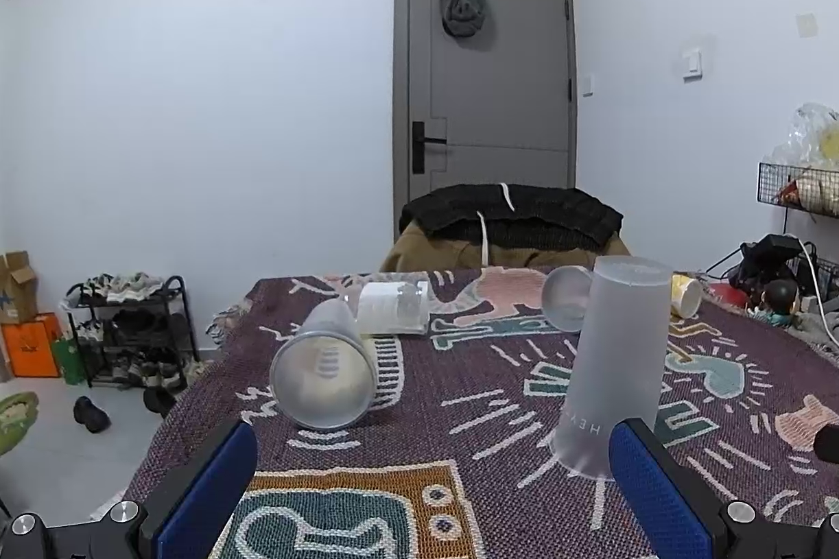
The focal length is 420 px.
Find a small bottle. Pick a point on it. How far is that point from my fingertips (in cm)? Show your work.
Where the fingertips would meet: pixel (429, 406), depth ≈ 13.1 cm
Small bottle: pixel (386, 307), depth ≈ 50.6 cm
Ahead = object depth − fingertip depth = 50.6 − 13.1 = 37.5 cm
Right of the fingertips ≈ -5.2 cm
Down from the fingertips ≈ -2.2 cm
Straight-line distance = √(ahead² + right² + down²) = √(37.5² + (-5.2)² + (-2.2)²) = 37.9 cm
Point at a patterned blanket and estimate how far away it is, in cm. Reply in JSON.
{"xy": [417, 558], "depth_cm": 21.3}
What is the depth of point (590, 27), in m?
1.588
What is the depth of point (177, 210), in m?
1.690
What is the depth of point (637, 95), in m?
1.378
